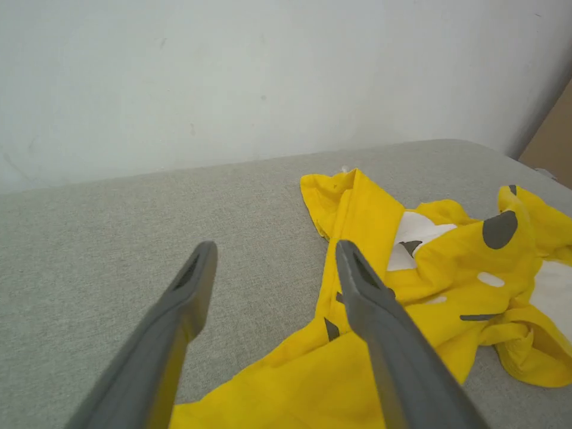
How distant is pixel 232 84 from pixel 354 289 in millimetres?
474

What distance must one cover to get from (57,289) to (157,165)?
13.48 inches

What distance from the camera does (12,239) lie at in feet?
0.825

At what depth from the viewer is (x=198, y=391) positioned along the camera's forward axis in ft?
0.555

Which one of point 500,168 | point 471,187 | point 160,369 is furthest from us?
point 500,168

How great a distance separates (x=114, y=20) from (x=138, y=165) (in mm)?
218

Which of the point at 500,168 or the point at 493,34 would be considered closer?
the point at 500,168

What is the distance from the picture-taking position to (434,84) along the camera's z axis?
66.3cm

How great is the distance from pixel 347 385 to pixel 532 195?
0.784 feet

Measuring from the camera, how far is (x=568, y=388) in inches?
8.04

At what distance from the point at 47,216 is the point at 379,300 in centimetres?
32.7

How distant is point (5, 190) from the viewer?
17.23 inches

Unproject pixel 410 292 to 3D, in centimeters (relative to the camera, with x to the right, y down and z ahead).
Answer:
(9.1, 5.7, 21.6)

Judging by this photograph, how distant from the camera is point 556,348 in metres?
0.193

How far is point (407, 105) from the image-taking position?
67.1cm

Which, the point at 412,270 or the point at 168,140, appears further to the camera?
the point at 168,140

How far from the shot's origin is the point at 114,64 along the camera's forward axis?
1.309 ft

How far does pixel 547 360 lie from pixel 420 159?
0.332 m

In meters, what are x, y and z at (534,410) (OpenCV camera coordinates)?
(0.166, 0.131, 0.190)

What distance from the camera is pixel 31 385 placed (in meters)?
0.161

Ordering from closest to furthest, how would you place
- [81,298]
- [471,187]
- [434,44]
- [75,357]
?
[75,357] < [81,298] < [471,187] < [434,44]

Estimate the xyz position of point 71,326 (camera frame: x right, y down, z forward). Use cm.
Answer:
(-13.9, 7.3, 19.0)
